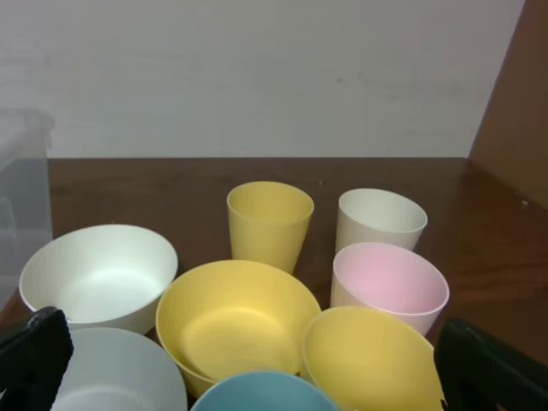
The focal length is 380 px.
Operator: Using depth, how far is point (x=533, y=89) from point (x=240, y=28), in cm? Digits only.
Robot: 45.3
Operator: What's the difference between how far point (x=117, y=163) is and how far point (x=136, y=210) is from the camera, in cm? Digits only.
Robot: 11.0
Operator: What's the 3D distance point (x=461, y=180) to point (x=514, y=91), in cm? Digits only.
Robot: 16.5
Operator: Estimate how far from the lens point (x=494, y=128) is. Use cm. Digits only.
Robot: 68.1
